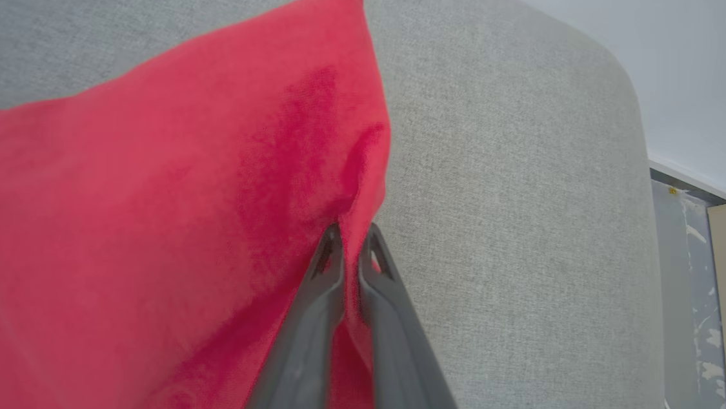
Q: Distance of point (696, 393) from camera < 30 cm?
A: no
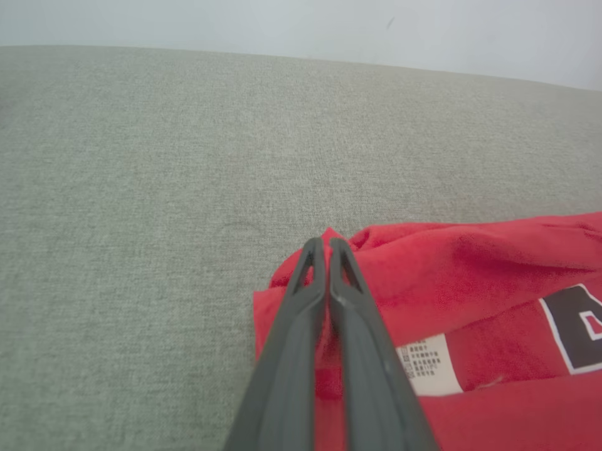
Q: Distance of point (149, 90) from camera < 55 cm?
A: yes
